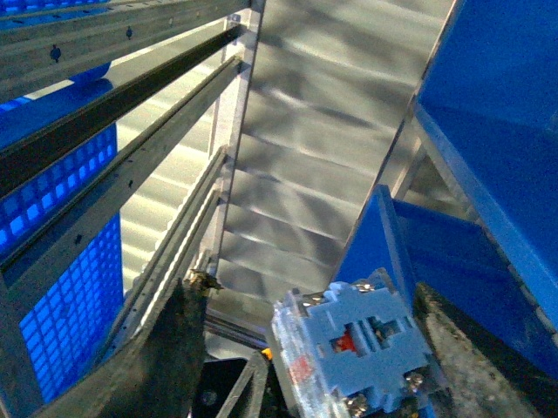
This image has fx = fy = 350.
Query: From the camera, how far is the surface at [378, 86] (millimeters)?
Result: 975 mm
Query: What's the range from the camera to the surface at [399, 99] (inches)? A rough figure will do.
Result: 39 in
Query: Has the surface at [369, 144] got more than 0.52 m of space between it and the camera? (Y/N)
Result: Y
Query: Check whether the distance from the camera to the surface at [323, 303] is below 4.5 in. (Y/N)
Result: Y
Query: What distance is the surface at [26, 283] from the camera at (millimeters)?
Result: 267 mm
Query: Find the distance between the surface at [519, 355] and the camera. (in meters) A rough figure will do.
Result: 0.07 m
